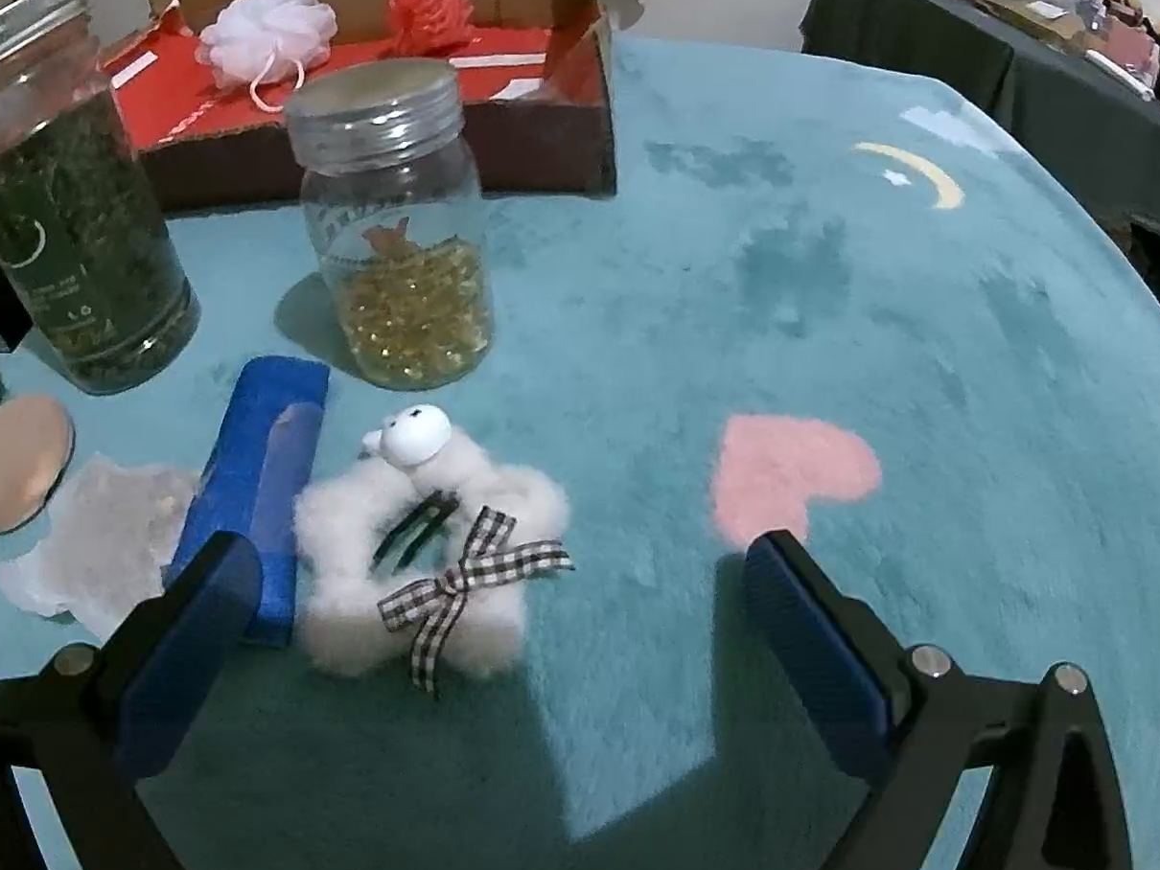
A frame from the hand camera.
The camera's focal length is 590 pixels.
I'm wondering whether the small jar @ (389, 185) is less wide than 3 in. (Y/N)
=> Y.
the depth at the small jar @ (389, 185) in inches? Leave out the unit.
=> 4.7
